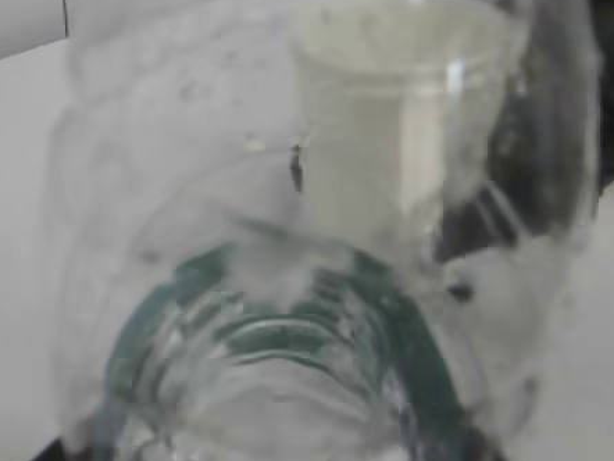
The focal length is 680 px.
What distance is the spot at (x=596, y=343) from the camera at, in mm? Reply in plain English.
Seen from the camera, the spot at (x=596, y=343) lies at a depth of 305 millimeters.
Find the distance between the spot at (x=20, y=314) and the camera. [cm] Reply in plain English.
Seen from the camera, the spot at (x=20, y=314) lies at a depth of 24.7 centimeters.
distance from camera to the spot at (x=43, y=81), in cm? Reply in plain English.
Along the camera's viewing axis, the spot at (x=43, y=81) is 38.6 centimeters out.
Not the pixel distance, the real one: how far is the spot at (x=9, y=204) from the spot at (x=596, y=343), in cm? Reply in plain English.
From the spot at (x=9, y=204) to the spot at (x=596, y=343) it is 26.3 centimeters.
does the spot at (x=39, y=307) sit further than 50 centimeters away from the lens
no
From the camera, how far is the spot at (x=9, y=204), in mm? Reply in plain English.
The estimated depth of the spot at (x=9, y=204) from the camera is 294 millimeters.
